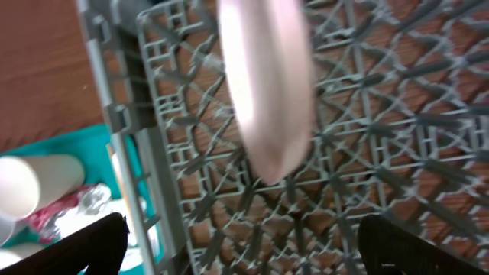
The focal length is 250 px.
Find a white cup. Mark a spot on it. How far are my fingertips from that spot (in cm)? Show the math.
Where the fingertips would meet: at (241, 227), depth: about 9.5 cm
White cup: at (38, 178), depth: about 28.8 cm
Forward = object depth - fingertip depth = 28.8 - 9.5 = 19.3 cm
Right of the fingertips: about -23.9 cm
Down from the fingertips: about 1.4 cm
Distance = sqrt(forward^2 + right^2 + down^2) = sqrt(19.3^2 + (-23.9)^2 + 1.4^2) = 30.8 cm
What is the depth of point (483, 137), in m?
0.271
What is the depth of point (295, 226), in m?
0.306
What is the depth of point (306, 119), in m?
0.127
